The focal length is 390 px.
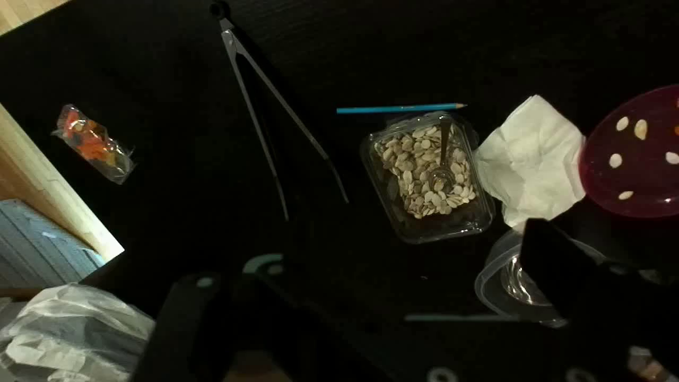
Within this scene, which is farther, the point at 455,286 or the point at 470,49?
the point at 455,286

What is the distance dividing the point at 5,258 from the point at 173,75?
3.36 meters

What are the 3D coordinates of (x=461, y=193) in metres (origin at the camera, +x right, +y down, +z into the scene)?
(0.171, 0.001, 0.562)

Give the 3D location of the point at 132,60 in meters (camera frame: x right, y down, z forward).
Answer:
(-0.316, -0.199, 0.585)

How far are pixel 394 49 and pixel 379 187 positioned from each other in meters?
0.18

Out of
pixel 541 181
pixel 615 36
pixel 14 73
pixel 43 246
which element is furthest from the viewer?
pixel 43 246

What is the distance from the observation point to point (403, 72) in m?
0.51

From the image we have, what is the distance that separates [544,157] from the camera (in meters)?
0.53

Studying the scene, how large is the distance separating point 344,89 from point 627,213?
1.397ft

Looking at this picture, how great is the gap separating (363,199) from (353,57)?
22.7cm

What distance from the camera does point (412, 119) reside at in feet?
1.65

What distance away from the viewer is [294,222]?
696 millimetres

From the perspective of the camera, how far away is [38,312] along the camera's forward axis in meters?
0.66

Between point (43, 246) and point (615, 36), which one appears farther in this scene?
point (43, 246)

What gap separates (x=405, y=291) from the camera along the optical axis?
738mm

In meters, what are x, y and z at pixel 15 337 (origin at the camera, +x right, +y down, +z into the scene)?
(-0.520, 0.230, 0.620)

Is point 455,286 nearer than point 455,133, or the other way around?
point 455,133

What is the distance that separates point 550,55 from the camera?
459 millimetres

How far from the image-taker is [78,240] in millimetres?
2573

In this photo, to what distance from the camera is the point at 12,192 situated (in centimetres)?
243.5

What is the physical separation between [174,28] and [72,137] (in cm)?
32.4

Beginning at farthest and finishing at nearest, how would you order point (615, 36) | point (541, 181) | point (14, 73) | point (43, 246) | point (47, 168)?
point (43, 246) → point (47, 168) → point (14, 73) → point (541, 181) → point (615, 36)

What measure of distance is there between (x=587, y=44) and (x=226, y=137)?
19.92 inches
